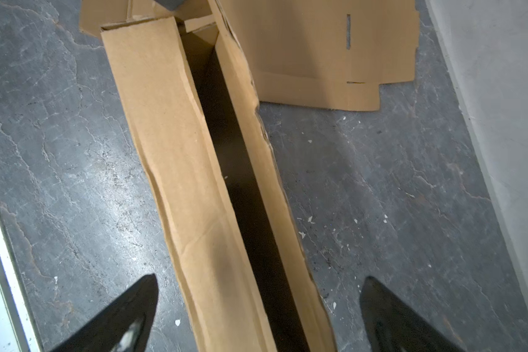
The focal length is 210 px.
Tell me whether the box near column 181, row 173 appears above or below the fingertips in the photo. The box near column 181, row 173 appears above the fingertips in the photo.
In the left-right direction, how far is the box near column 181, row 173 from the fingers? About 2 in left, I think.
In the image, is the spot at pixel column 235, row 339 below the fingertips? Yes.
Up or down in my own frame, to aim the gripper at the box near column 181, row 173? Go up.
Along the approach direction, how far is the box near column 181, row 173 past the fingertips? The box near column 181, row 173: 2 in.
